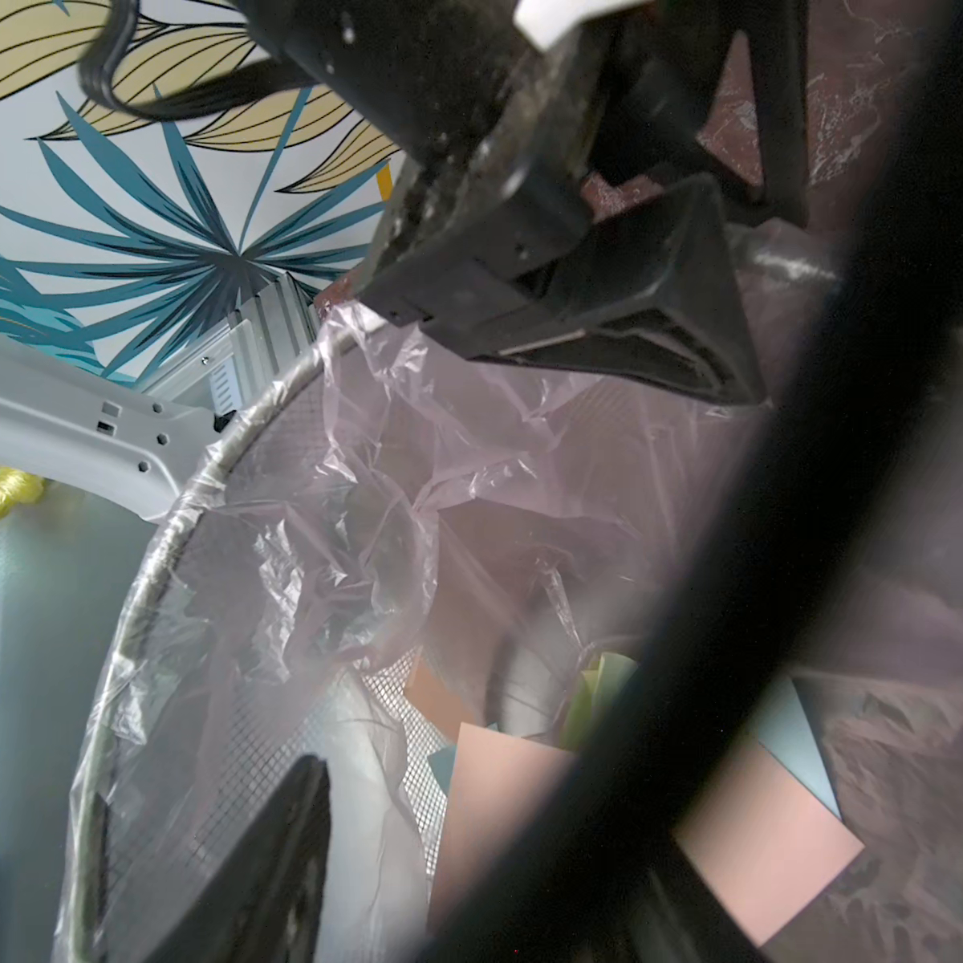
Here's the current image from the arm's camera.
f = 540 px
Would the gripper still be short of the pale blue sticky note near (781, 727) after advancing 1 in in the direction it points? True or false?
true
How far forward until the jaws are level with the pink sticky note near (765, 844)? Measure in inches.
2.2 in
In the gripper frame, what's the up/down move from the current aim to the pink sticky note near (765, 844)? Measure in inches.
4.3 in down
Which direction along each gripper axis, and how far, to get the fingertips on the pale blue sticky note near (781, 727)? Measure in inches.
4.9 in right / 3.4 in down / 3.3 in forward
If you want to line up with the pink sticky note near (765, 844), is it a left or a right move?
right
